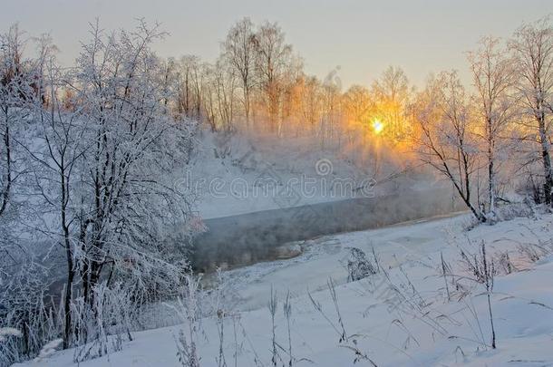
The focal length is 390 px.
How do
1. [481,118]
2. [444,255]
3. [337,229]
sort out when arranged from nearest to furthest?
[444,255], [481,118], [337,229]

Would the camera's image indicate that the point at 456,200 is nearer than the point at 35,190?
No

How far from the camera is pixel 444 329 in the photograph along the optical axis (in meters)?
2.74

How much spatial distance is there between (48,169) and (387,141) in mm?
43446

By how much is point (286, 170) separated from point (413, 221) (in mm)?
20921

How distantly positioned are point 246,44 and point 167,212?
38.4m

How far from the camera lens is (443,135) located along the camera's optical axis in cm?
1817

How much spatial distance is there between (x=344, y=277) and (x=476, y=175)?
1221 cm

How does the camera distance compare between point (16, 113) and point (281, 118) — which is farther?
point (281, 118)

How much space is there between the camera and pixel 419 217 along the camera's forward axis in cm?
2328

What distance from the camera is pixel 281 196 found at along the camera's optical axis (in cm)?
3512

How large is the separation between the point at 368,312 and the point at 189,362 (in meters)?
2.47

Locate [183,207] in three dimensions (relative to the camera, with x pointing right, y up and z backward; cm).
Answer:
(-249, -63, -1049)

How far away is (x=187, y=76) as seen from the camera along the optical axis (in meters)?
45.4

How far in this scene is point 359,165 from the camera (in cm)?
4456

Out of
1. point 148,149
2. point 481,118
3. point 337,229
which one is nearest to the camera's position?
point 148,149

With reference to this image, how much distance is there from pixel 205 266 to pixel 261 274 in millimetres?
2737

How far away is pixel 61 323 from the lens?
6.77 metres

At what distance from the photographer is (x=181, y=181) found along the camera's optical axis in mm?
11875

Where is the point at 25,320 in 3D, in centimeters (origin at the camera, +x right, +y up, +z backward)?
(-550, -300, -858)

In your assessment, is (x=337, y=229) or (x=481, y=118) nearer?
(x=481, y=118)

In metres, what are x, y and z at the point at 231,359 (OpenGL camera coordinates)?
(-0.40, -1.56, -3.48)

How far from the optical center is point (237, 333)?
4461mm
